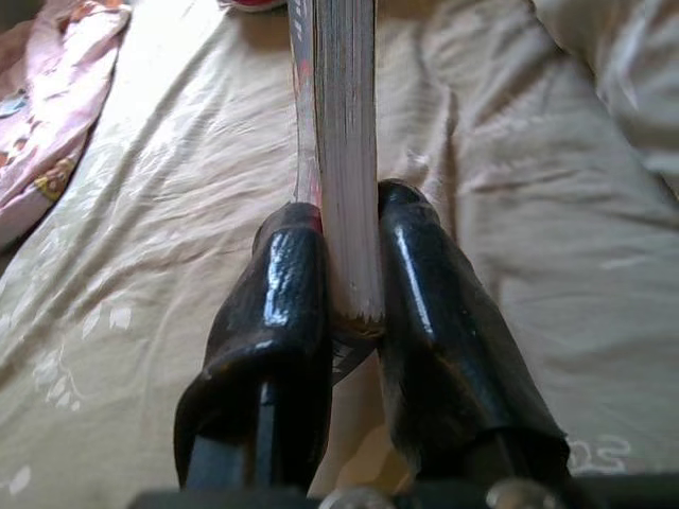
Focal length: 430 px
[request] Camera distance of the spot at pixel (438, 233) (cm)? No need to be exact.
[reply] approx. 7 cm
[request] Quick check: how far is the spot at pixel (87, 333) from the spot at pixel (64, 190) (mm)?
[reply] approx. 305 mm
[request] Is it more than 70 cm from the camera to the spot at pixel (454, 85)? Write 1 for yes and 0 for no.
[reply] 0
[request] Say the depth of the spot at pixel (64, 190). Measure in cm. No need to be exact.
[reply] approx. 63 cm
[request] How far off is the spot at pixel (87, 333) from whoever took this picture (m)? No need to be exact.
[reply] approx. 0.43 m
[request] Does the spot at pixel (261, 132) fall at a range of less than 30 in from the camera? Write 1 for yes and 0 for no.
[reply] 1
